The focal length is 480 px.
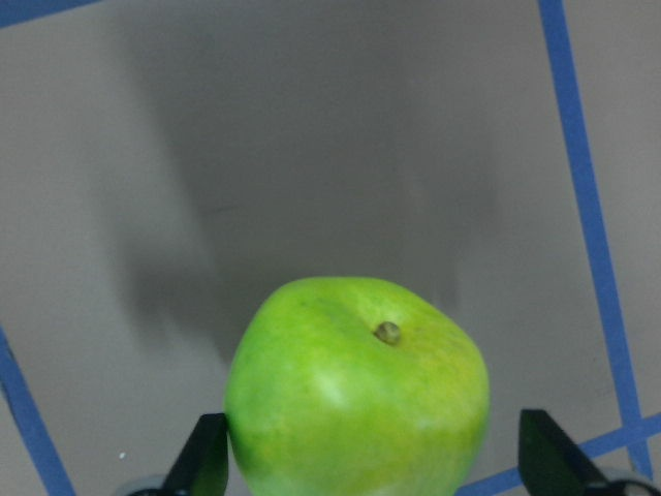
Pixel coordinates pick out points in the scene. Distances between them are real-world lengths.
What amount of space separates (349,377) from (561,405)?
5.08 inches

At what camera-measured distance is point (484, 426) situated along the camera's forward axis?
0.491ft

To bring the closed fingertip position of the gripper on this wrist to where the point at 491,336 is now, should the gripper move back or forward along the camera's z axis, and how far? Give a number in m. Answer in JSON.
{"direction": "forward", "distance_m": 0.040}

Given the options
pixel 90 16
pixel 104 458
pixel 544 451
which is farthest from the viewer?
pixel 104 458

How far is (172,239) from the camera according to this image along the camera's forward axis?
176 mm

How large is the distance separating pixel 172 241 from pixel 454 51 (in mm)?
127

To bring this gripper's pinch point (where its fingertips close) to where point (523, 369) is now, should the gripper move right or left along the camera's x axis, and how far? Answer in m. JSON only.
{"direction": "right", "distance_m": 0.069}

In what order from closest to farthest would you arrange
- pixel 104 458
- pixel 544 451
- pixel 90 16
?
1. pixel 544 451
2. pixel 90 16
3. pixel 104 458

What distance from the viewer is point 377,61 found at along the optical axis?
17.6 cm

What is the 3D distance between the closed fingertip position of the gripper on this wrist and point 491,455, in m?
0.082

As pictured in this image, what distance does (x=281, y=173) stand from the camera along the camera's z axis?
17.7 centimetres

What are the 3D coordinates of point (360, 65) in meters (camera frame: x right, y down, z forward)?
(0.009, -0.067, 0.175)

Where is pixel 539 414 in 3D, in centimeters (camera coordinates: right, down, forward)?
(5.9, 4.8, 13.8)

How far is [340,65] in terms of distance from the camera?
0.174 m

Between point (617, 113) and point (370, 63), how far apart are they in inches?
4.06

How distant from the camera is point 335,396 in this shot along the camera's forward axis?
0.129 meters

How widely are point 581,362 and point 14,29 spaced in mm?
252

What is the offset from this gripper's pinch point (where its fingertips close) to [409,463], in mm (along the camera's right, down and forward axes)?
(9, 1, -30)

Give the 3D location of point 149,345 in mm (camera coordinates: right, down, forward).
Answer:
(-70, 37, 181)

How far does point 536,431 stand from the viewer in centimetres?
13.2

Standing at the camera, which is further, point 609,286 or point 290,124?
point 609,286

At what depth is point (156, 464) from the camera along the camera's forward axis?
0.189 meters

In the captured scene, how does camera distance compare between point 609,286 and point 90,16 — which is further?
point 609,286

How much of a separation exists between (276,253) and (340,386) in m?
0.067

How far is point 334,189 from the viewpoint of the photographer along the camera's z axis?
181 mm

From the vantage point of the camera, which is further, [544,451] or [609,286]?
[609,286]

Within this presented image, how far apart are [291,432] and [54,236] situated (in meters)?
0.111
